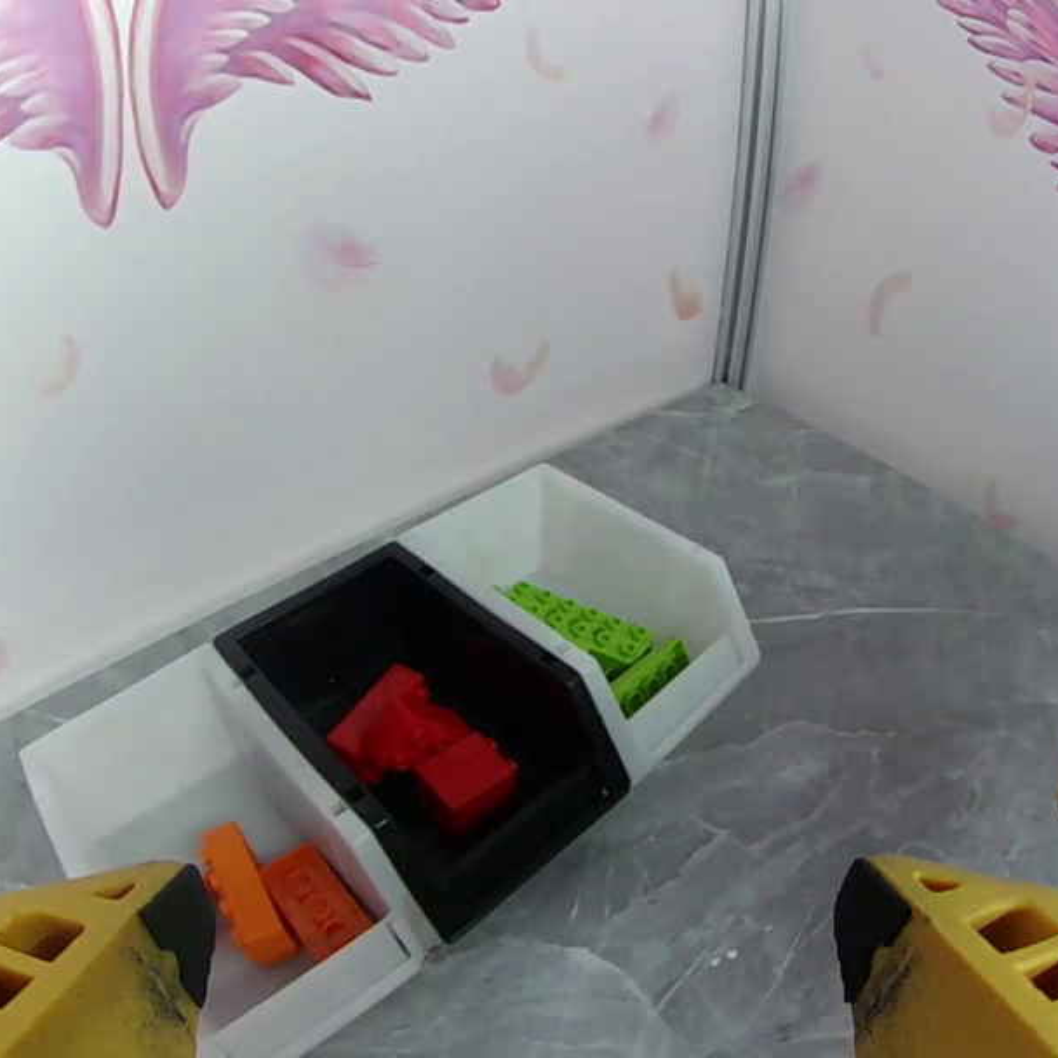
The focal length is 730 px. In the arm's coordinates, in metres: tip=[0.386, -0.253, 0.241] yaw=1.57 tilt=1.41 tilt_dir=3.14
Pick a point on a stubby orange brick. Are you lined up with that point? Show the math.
Stubby orange brick: pixel (234, 872)
Spot straight below the gripper: below the picture
Error right in the picture ≈ -0.131 m
Error up in the picture ≈ 0.101 m
Picture right, in the arm's axes = (cos(yaw), sin(yaw)) = (cos(1.57), sin(1.57)) = (0.001, 1.000)
Picture up, in the arm's axes = (-sin(yaw), cos(yaw)) = (-1.000, 0.001)
Move = error right × picture right + error up × picture up = -0.131 × (0.001, 1.000) + 0.101 × (-1.000, 0.001) = (-0.101, -0.131) m
Target = tip + move = (0.386, -0.253) + (-0.101, -0.131) = (0.285, -0.384) m
Length of the move = √((-0.101)² + (-0.131)²) = 0.165 m
Lined up (within 0.02 m)? 0.165 ≥ 0.02, so no
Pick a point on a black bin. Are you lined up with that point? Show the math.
Black bin: pixel (315, 651)
Spot straight below the gripper: below the picture
Error right in the picture ≈ -0.114 m
Error up in the picture ≈ 0.235 m
Picture right, in the arm's axes = (cos(yaw), sin(yaw)) = (cos(1.57), sin(1.57)) = (0.001, 1.000)
Picture up, in the arm's axes = (-sin(yaw), cos(yaw)) = (-1.000, 0.001)
Move = error right × picture right + error up × picture up = -0.114 × (0.001, 1.000) + 0.235 × (-1.000, 0.001) = (-0.235, -0.114) m
Target = tip + move = (0.386, -0.253) + (-0.235, -0.114) = (0.151, -0.367) m
Length of the move = √((-0.235)² + (-0.114)²) = 0.261 m
Lined up (within 0.02 m)? 0.261 ≥ 0.02, so no
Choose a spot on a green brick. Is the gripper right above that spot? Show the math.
Green brick: pixel (663, 663)
Spot straight below the gripper: below the picture
Error right in the picture ≈ 0.081 m
Error up in the picture ≈ 0.249 m
Picture right, in the arm's axes = (cos(yaw), sin(yaw)) = (cos(1.57), sin(1.57)) = (0.001, 1.000)
Picture up, in the arm's axes = (-sin(yaw), cos(yaw)) = (-1.000, 0.001)
Move = error right × picture right + error up × picture up = 0.081 × (0.001, 1.000) + 0.249 × (-1.000, 0.001) = (-0.249, 0.081) m
Target = tip + move = (0.386, -0.253) + (-0.249, 0.081) = (0.137, -0.172) m
Length of the move = √((-0.249)² + 0.081²) = 0.262 m
Lined up (within 0.02 m)? 0.262 ≥ 0.02, so no
